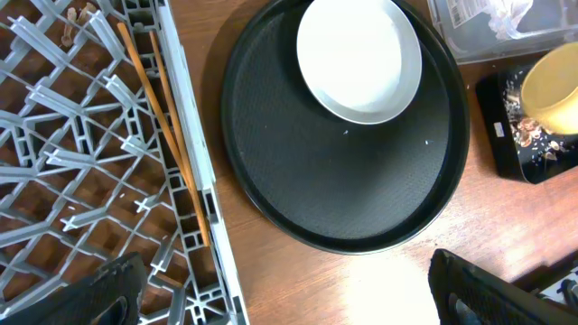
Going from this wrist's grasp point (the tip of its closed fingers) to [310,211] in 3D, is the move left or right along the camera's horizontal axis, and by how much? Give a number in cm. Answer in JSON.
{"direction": "right", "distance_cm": 2.7}

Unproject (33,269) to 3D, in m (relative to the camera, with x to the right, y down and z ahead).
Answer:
(-0.249, 0.104, 0.283)

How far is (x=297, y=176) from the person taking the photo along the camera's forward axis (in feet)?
1.239

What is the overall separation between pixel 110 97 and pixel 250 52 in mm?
168

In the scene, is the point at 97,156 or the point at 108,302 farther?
the point at 97,156

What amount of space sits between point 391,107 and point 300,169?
16.0 centimetres

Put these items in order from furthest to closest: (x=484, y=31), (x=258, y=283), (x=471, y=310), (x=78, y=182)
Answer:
(x=484, y=31)
(x=258, y=283)
(x=78, y=182)
(x=471, y=310)

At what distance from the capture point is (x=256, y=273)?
358 mm

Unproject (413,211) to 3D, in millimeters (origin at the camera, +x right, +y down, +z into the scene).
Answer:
(179, 70, 423)

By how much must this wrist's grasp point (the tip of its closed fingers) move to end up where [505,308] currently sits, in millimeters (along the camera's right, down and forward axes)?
(48, -2, -32)

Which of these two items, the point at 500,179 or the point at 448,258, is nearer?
the point at 448,258

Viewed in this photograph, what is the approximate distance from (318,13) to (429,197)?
304 millimetres

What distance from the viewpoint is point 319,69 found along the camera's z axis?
0.392 metres

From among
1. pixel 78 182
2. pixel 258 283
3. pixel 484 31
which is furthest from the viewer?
pixel 484 31

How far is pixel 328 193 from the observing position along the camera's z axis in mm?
388

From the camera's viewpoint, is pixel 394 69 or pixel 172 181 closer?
pixel 172 181

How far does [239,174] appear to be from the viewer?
340 mm

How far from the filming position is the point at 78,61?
1.014ft

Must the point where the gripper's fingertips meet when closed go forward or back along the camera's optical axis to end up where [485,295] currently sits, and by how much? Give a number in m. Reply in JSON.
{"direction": "back", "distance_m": 0.026}

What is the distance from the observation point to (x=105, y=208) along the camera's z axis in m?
0.300

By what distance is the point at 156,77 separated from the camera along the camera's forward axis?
32.4cm

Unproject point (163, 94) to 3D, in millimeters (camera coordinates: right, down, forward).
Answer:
(-141, -77, 326)

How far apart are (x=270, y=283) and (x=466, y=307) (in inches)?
12.27

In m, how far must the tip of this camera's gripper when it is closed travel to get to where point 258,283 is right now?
0.289

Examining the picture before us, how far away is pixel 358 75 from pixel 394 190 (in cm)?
17.0

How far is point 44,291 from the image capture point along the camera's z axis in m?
0.280

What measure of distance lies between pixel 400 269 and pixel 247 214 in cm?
23.3
